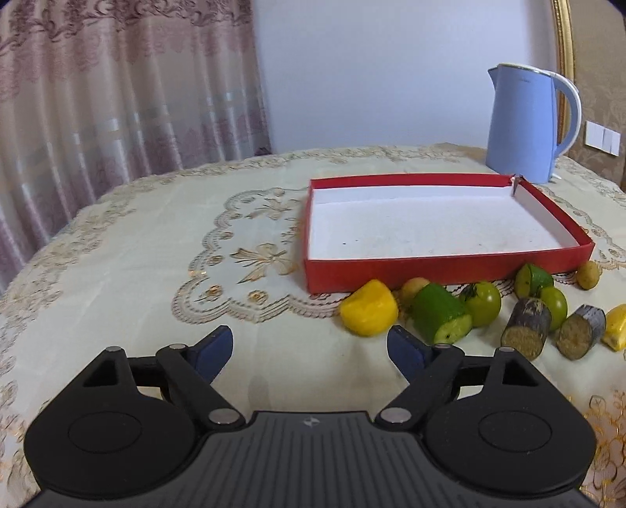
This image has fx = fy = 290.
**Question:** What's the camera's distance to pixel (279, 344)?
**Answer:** ~200 mm

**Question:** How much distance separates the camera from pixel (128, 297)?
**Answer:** ~256 mm

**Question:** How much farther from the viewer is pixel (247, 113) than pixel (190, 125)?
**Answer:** ~294 mm

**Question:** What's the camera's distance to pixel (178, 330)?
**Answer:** ~217 mm

